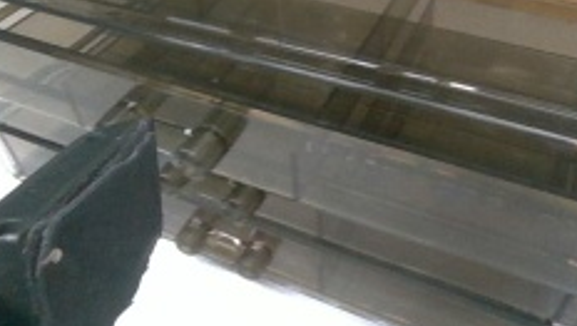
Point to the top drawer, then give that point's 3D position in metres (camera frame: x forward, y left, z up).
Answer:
[307, 85], at (0.132, -0.005, 0.019)

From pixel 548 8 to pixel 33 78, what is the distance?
18.6cm

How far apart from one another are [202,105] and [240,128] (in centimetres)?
1.2

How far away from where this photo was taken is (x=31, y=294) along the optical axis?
63 mm

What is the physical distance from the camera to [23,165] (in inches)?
9.41

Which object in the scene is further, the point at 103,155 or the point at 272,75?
the point at 272,75

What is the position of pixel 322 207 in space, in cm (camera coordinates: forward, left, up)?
(15.1, -1.0, -1.2)

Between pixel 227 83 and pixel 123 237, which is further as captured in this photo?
pixel 227 83

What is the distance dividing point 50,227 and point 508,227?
0.099m

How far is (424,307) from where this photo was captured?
0.571ft

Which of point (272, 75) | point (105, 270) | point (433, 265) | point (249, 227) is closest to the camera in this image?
point (105, 270)

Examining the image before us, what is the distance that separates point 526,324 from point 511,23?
120 millimetres

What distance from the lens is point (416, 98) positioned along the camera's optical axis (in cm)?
11.9

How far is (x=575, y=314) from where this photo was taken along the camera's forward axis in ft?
0.473

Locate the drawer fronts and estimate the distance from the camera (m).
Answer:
(369,192), 0.137 m

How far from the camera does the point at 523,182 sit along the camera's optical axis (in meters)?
0.117

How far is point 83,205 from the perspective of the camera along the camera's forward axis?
7.0 cm

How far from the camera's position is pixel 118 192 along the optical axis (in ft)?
0.256

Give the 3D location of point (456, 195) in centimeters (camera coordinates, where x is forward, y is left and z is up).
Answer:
(12.5, -4.0, -0.8)
